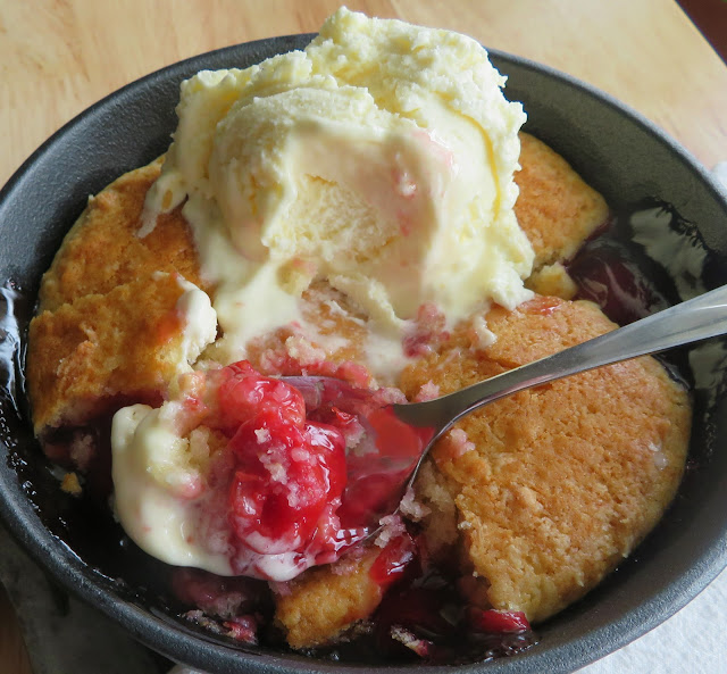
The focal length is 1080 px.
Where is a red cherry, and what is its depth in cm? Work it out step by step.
Pixel: (498, 621)
Edges: (469, 618), (529, 624)
Size in the image = √((529 − 469)² + (624 − 618)²) = 60 px
Real size ≈ 1.2 cm
Depth = focal length × real size ÷ size in the image = 1080 × 1.2 ÷ 60 = 21.6 cm
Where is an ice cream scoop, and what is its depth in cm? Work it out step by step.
Pixel: (351, 179)
Edges: (147, 199), (515, 165)
Size in the image = √((515 − 147)² + (199 − 165)²) = 370 px
Real size ≈ 8.7 cm
Depth = focal length × real size ÷ size in the image = 1080 × 8.7 ÷ 370 = 25.4 cm
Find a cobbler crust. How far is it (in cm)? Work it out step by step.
Pixel: (478, 493)
Edges: (42, 289), (674, 484)
Size in the image = √((674 − 42)² + (484 − 289)²) = 661 px
Real size ≈ 14.7 cm
Depth = focal length × real size ÷ size in the image = 1080 × 14.7 ÷ 661 = 24.0 cm
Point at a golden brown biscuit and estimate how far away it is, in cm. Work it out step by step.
Pixel: (550, 459)
Edges: (518, 609), (584, 302)
Size in the image = √((584 − 518)² + (609 − 302)²) = 314 px
Real size ≈ 6.9 cm
Depth = focal length × real size ÷ size in the image = 1080 × 6.9 ÷ 314 = 23.7 cm
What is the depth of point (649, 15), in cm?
35.6
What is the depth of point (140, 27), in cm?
34.2
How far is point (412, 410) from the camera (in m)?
0.240
